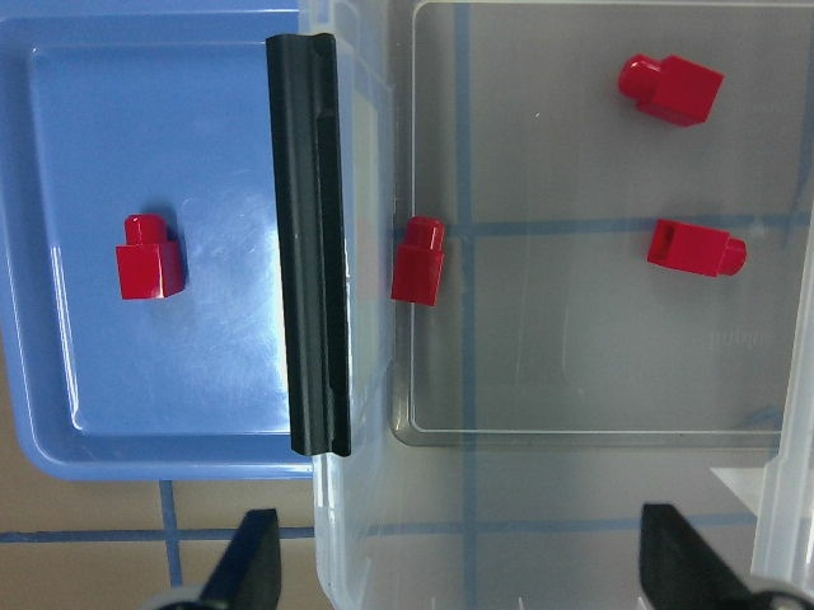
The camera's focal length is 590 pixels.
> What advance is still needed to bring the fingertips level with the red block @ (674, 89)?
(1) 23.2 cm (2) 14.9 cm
1
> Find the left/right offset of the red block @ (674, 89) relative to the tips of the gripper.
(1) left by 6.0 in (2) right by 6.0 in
2
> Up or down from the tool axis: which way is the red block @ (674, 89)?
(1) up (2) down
1
